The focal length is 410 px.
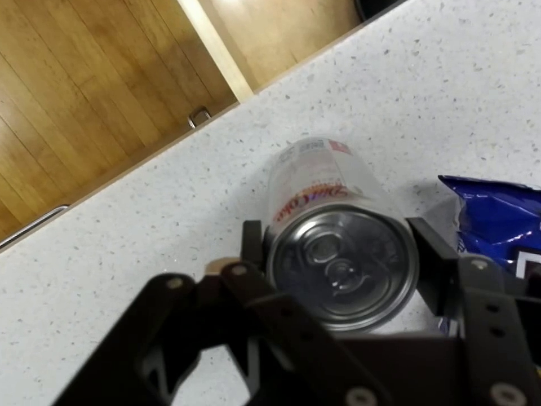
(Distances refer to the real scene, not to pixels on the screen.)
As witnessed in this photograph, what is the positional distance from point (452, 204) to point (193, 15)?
0.214 m

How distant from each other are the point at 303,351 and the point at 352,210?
6.8 centimetres

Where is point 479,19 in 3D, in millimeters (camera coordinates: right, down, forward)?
(110, -97, 222)

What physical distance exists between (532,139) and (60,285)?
309 millimetres

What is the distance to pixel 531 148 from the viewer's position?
9.73 inches

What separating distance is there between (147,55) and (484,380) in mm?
1104

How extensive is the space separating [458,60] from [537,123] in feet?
0.203

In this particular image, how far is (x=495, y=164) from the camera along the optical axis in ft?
0.821

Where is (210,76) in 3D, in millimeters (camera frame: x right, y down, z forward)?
(-154, -323, 1051)

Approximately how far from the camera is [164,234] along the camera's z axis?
10.26 inches

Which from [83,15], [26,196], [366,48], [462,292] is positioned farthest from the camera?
[26,196]

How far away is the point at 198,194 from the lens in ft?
0.824

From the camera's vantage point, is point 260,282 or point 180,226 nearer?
point 260,282

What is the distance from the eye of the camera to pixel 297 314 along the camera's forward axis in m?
0.097

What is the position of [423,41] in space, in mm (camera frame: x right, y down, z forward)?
(82, -87, 225)

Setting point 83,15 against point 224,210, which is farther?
point 83,15

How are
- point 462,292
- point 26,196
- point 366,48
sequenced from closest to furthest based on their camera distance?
point 462,292 < point 366,48 < point 26,196

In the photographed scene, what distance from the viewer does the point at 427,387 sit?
84 mm

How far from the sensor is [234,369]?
0.993 ft

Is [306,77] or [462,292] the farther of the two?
[306,77]

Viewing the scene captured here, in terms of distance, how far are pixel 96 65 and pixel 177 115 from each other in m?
0.241

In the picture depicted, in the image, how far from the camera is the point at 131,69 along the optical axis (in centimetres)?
105.2

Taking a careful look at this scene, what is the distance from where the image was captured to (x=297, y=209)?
0.489 ft
